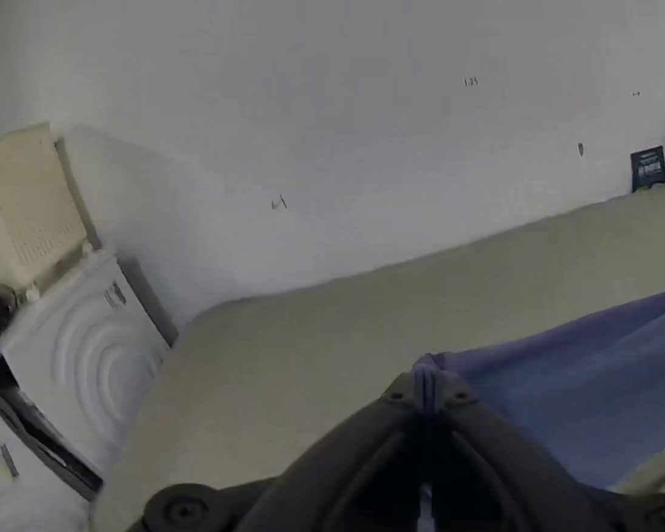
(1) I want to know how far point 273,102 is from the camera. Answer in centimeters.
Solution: about 90.5 cm
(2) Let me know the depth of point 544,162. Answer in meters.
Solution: about 0.882 m
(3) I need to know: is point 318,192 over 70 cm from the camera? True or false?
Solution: true
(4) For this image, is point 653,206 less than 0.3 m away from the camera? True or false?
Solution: false
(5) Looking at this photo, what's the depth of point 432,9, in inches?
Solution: about 28.6 in
